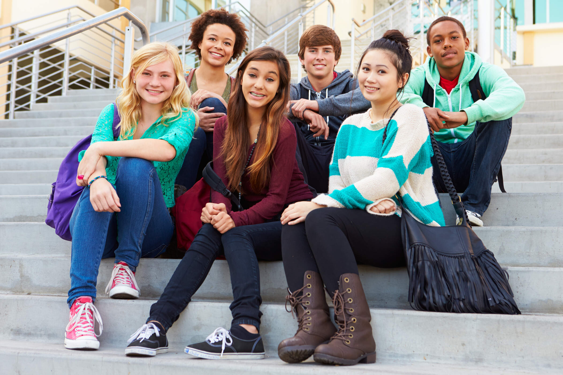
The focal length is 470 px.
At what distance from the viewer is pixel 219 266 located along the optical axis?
184cm

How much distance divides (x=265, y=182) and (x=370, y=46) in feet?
2.21

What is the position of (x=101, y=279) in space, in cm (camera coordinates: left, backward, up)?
(74, -195, -38)

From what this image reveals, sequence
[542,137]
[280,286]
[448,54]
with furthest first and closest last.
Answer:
[542,137], [448,54], [280,286]

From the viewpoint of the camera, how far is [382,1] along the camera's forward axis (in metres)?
13.5

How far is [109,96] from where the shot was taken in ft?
17.6

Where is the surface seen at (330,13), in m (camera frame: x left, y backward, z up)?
(-0.69, -6.62, 2.45)

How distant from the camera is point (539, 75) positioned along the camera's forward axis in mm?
4812

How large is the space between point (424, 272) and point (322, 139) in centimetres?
108

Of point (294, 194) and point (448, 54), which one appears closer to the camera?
point (294, 194)

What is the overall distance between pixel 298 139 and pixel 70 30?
1829 mm

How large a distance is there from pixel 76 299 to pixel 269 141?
2.98ft

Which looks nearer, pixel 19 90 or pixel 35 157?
pixel 35 157

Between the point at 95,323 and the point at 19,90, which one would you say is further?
the point at 19,90

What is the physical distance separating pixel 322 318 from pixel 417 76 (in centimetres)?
148

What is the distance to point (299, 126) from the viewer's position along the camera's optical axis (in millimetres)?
2484

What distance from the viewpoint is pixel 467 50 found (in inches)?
107

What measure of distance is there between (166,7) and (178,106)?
920cm

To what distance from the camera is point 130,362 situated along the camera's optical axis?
55.6 inches

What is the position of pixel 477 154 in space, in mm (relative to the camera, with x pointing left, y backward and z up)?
(-887, -2125, 150)

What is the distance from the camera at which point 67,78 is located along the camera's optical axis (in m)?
5.56

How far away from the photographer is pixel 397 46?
5.92 ft

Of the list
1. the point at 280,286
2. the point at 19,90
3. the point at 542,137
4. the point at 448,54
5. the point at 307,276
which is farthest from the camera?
the point at 19,90
